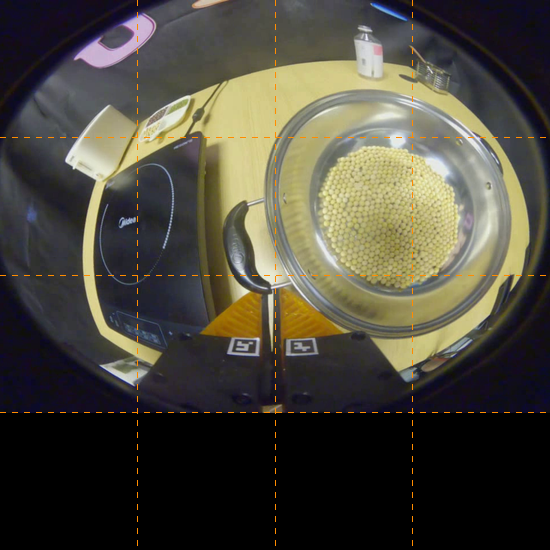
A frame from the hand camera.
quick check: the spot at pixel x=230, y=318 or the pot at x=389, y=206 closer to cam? spot at pixel x=230, y=318
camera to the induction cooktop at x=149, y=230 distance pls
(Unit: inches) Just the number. 7.5
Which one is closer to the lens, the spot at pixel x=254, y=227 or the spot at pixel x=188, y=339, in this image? spot at pixel x=188, y=339
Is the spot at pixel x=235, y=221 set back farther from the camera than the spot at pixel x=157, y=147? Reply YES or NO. NO
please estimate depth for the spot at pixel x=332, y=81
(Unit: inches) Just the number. 11.8
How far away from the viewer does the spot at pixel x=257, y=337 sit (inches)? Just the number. 2.8
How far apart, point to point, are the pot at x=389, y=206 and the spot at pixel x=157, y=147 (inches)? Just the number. 17.7
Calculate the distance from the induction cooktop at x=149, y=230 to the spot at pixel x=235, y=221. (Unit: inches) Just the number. 5.4
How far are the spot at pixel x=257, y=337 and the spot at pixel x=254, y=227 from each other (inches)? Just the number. 6.3
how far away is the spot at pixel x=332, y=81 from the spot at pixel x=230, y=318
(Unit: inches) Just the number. 18.4
